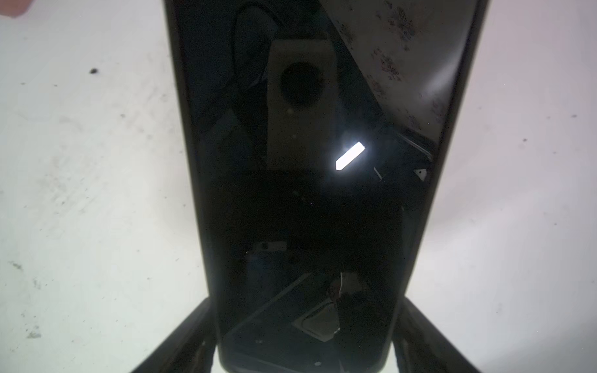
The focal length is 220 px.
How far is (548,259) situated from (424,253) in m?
0.058

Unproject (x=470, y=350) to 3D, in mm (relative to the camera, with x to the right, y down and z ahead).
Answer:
(101, 89, 127)

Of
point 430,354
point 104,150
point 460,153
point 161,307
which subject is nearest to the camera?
point 430,354

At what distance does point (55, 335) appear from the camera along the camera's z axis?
6.90 inches

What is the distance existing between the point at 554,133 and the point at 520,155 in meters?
0.014

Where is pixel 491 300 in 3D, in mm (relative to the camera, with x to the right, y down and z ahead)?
(104, 57, 116)

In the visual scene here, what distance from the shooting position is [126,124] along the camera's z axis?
11.6 centimetres

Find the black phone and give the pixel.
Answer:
(307,191)

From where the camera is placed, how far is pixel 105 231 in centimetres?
13.9

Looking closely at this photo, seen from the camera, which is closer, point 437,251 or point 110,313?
point 437,251

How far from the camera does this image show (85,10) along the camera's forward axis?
103mm

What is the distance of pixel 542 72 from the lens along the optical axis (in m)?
0.084

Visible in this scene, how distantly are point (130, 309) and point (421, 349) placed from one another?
0.181m

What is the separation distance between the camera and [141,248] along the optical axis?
0.139 metres

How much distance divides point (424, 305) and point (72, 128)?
0.705ft

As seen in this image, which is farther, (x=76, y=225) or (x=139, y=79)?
(x=76, y=225)

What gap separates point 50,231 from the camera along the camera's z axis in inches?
5.72

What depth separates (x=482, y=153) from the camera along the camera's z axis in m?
0.096
